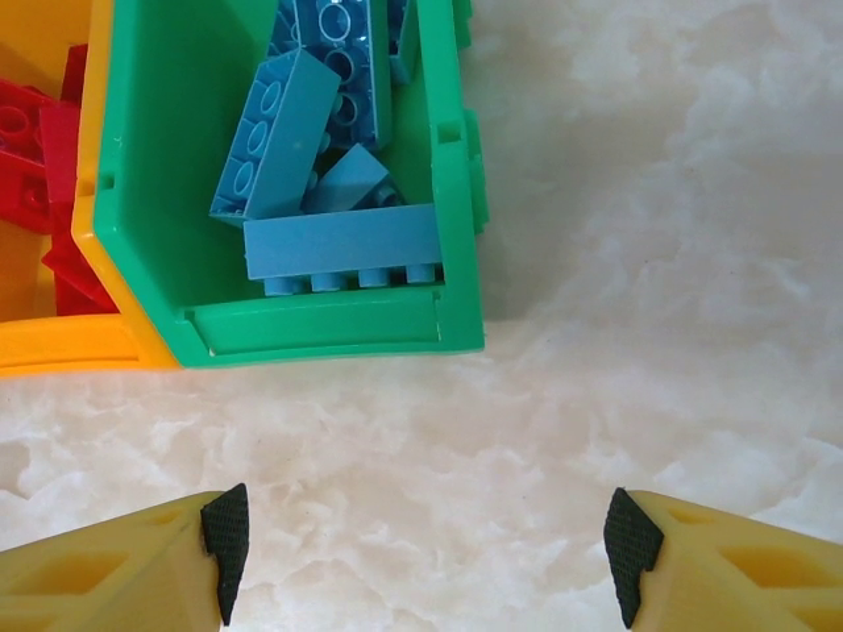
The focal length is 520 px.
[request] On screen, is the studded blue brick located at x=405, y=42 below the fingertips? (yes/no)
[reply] No.
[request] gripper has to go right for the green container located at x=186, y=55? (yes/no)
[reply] no
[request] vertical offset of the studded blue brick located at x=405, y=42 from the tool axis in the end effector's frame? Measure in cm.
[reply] The gripper should go 8 cm up.
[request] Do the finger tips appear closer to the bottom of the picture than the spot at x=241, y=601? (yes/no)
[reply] No.
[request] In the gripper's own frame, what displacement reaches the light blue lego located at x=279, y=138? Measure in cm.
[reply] It's 5 cm left, 5 cm up and 12 cm forward in the gripper's frame.
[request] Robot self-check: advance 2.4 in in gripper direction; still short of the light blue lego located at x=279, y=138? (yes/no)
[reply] yes
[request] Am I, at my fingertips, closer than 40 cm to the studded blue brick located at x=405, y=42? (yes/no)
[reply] yes
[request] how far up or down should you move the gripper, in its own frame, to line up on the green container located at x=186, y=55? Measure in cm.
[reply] You'd move 8 cm up.
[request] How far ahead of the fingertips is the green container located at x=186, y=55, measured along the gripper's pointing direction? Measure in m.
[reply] Estimated 0.16 m.
